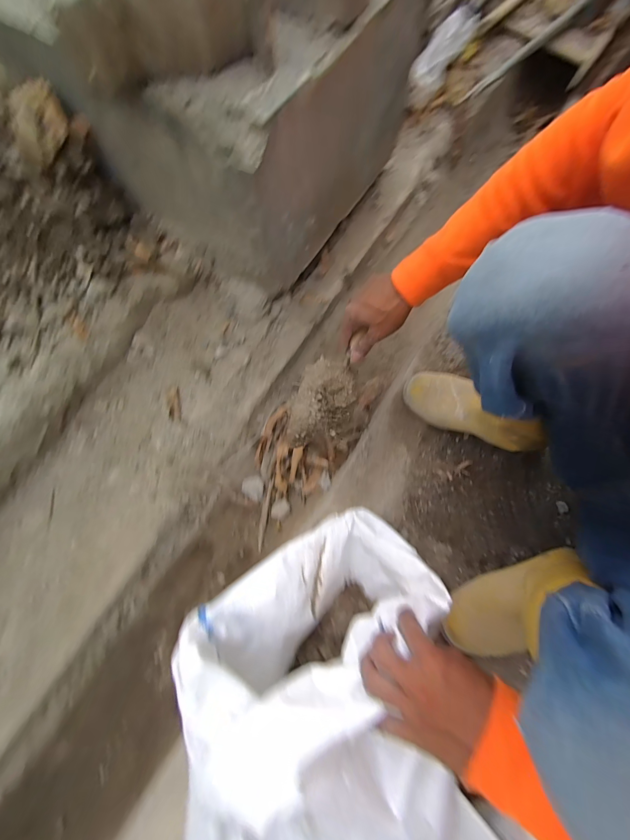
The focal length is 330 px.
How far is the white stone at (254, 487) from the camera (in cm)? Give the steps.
Edges: (256, 475), (256, 503)
Actual span ~ 6.2 cm
Span in the image = 503 - 475 = 28 px
Depth = focal length * actual span / span in the image = 330 * 6.2 / 28 = 73.1 cm
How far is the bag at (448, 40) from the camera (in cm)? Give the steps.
Edges: (471, 6), (418, 85)
Actual span ~ 25.0 cm
Span in the image = sqrt((471 - 418)**2 + (85 - 6)**2) = 95 px
Depth = focal length * actual span / span in the image = 330 * 25.0 / 95 = 86.8 cm
